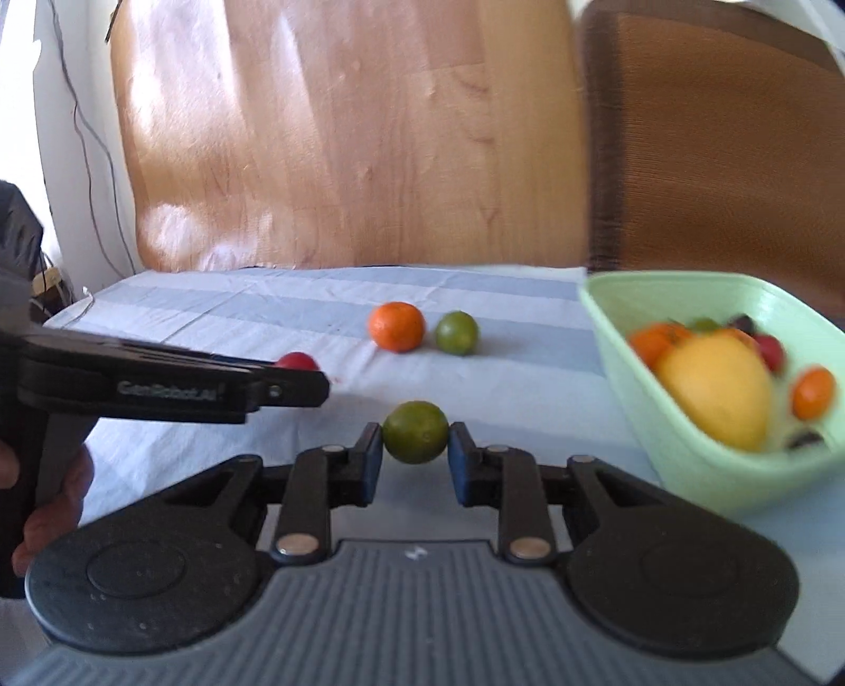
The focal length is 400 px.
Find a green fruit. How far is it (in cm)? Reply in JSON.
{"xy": [416, 431], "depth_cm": 13.3}
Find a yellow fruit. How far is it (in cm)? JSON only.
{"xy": [721, 388], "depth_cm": 11.4}
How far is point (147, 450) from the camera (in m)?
0.193
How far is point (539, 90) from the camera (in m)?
0.310
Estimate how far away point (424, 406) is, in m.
0.140
